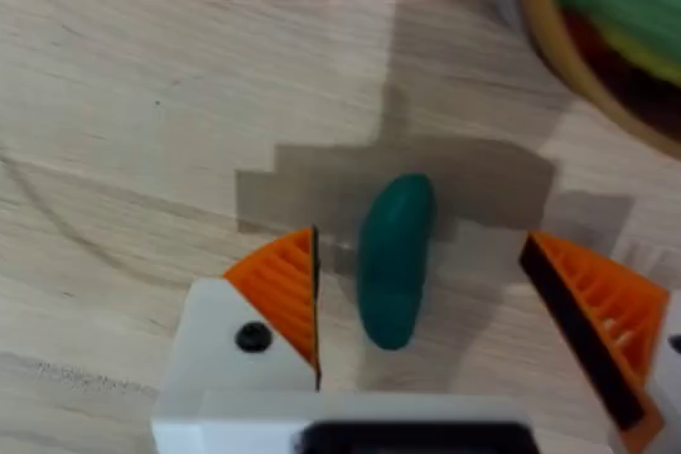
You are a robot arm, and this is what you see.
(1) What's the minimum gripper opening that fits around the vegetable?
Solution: 3.2cm.
